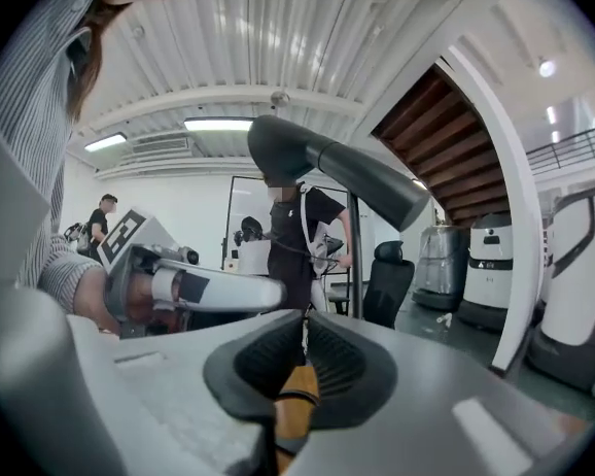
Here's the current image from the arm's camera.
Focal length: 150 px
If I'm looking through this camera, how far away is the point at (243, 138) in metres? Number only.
2.29

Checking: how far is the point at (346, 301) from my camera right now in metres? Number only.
1.28

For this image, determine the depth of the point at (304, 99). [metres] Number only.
1.36

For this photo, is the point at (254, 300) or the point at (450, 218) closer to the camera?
point at (254, 300)

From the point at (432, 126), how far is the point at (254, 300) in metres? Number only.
2.39

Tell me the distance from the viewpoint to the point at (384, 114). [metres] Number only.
1.35

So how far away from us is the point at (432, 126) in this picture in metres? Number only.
1.21

